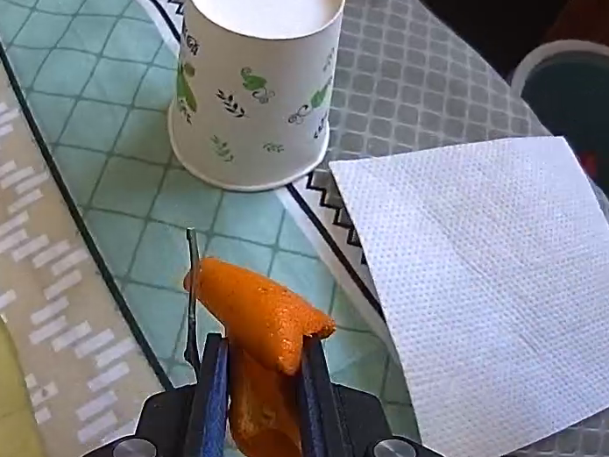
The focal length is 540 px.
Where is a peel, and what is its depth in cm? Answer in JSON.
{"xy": [265, 322], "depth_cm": 11.4}
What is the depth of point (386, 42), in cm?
26.1
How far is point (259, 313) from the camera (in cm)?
11.6
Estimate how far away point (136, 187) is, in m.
0.221
